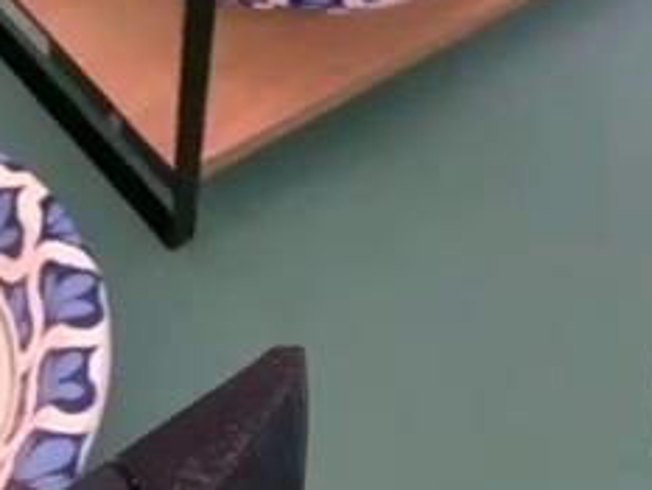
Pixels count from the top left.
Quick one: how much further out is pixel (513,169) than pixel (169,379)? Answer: 86 millimeters
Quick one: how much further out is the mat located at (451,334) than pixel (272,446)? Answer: 270 millimeters
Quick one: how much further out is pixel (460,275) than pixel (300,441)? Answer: 274 millimeters
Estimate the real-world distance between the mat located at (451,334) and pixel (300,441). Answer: 264 millimeters
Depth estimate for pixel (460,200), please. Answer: 395 millimeters
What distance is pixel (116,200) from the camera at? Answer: 364 millimeters
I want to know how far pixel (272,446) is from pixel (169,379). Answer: 245 millimeters
